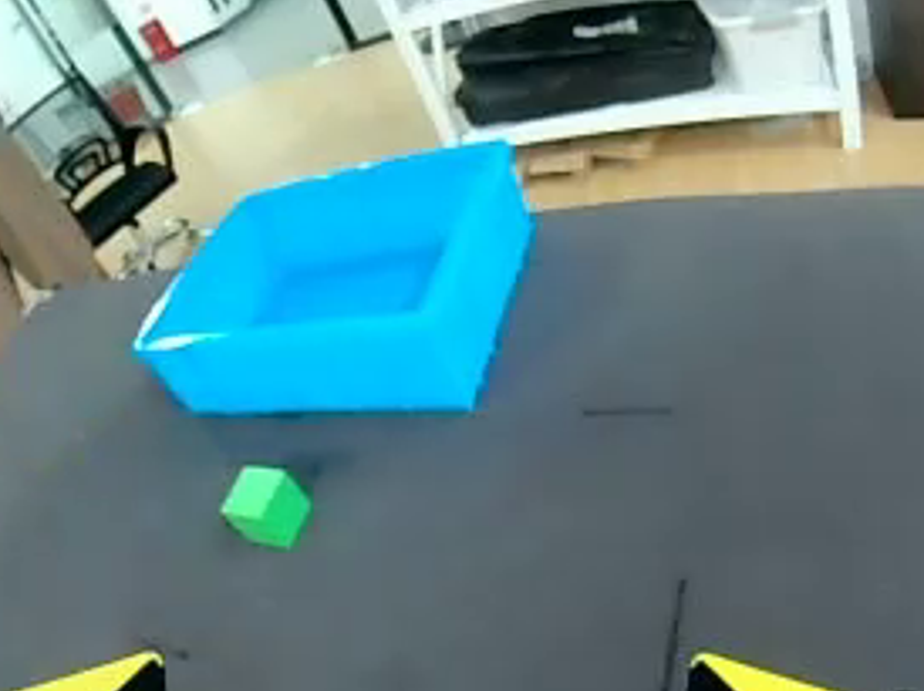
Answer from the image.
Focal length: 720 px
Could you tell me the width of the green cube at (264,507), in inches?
Looks like 1.8in.

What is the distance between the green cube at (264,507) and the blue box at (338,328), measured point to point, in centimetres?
Just about 9.9cm.

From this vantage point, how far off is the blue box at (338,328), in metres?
I'd estimate 0.358m.

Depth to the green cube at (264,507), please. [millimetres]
Roughly 358mm.

